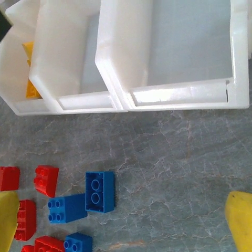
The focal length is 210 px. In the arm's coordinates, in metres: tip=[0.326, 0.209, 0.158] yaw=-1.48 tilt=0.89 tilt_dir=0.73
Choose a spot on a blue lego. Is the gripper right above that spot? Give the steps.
Blue lego: pixel (99, 192)
Where the gripper would land: (205, 184)
Error right in the picture ≈ -0.123 m
Error up in the picture ≈ -0.013 m
Picture right, in the arm's axes = (cos(yaw), sin(yaw)) = (cos(-1.48), sin(-1.48)) = (0.091, -0.996)
Picture up, in the arm's axes = (-sin(yaw), cos(yaw)) = (0.996, 0.091)
Move = error right × picture right + error up × picture up = -0.123 × (0.091, -0.996) + (-0.013) × (0.996, 0.091) = (-0.024, 0.121) m
New position = tip + move = (0.326, 0.209) + (-0.024, 0.121) = (0.302, 0.330) m
Length of the move = √((-0.024)² + 0.121²) = 0.123 m
Lined up (within 0.02 m)? 0.123 ≥ 0.02, so no
